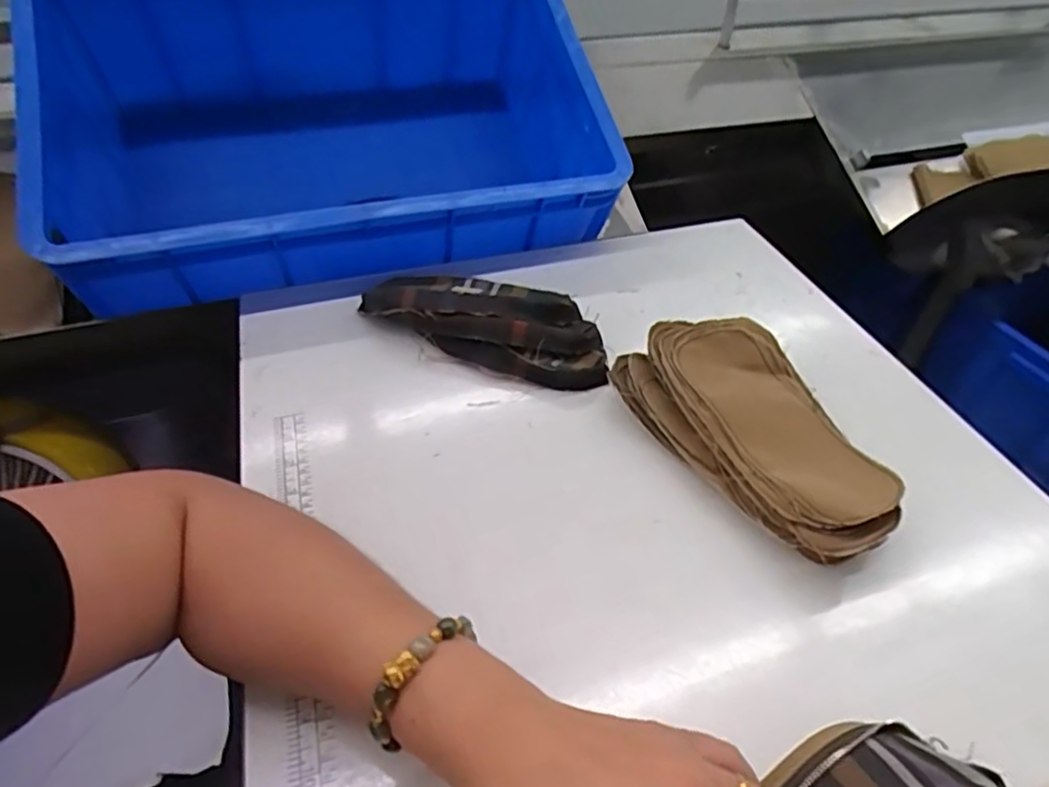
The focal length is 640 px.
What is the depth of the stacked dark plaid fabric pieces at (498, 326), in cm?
54.6
